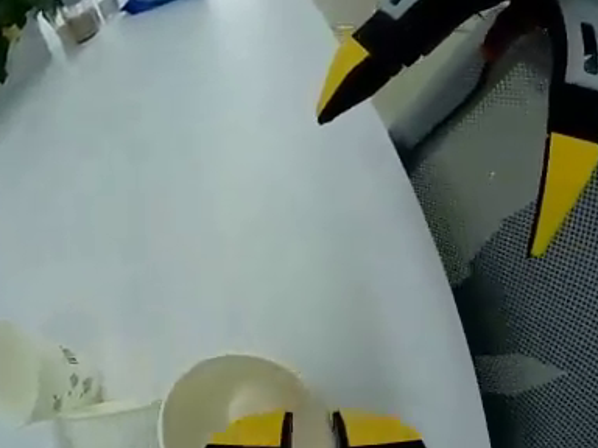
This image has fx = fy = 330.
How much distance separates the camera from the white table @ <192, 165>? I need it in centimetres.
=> roughly 29.9 cm
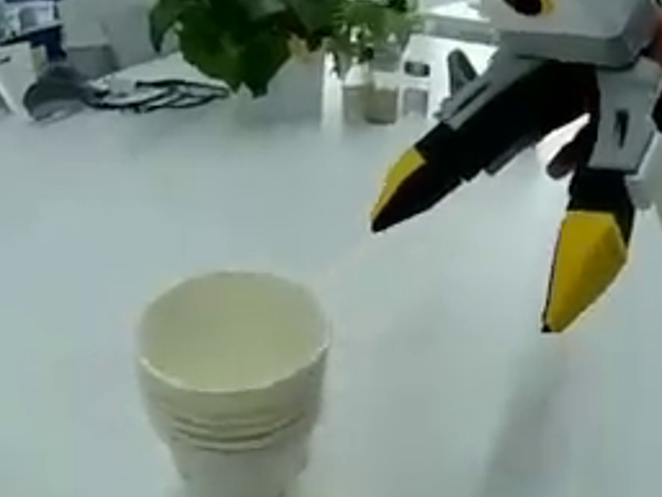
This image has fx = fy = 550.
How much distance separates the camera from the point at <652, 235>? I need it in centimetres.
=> roughly 58.7 cm
